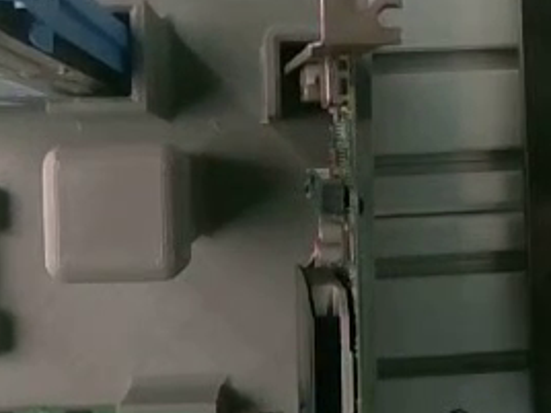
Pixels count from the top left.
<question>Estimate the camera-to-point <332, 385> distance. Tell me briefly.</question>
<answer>The camera sees point <332, 385> at a depth of 23.5 centimetres.</answer>
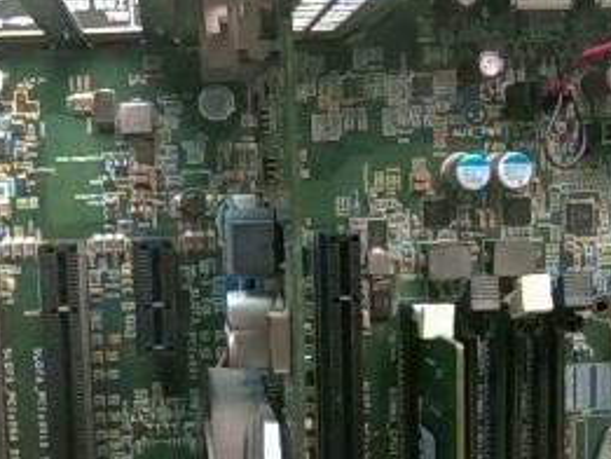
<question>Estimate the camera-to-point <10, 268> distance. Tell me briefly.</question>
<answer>The camera sees point <10, 268> at a depth of 20.2 centimetres.</answer>
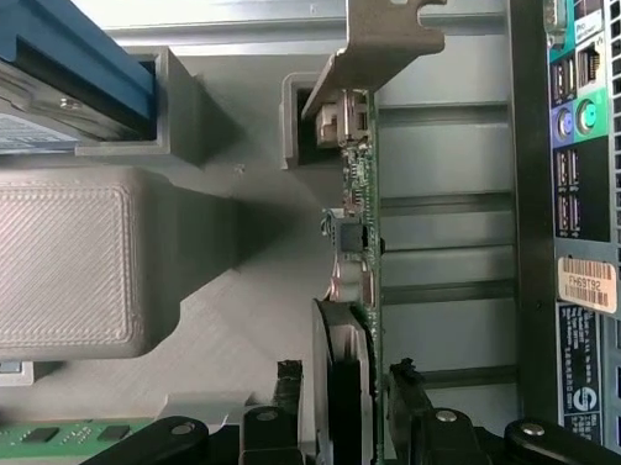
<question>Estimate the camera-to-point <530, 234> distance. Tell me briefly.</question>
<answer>The camera sees point <530, 234> at a depth of 19.9 centimetres.</answer>
